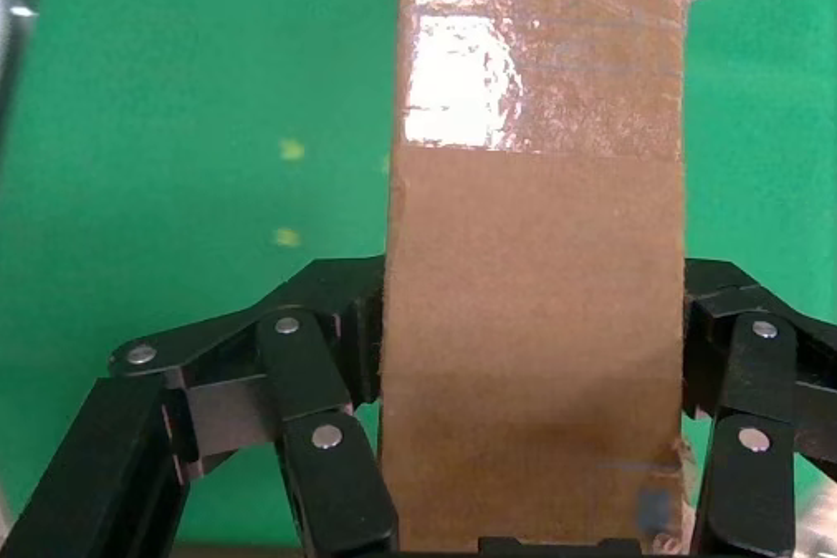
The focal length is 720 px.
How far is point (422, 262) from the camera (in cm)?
11.9
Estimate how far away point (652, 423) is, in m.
0.120
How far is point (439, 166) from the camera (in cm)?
12.0
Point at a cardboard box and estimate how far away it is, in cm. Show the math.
Pixel: (536, 204)
Opposite edges: (393, 174), (682, 180)
Size in the image = sqrt((682 - 393)**2 + (180 - 174)**2) = 289 px
Physical size ~ 4.9 cm
Distance from the camera = focal length * physical size / size in the image = 720 * 4.9 / 289 = 12.2 cm
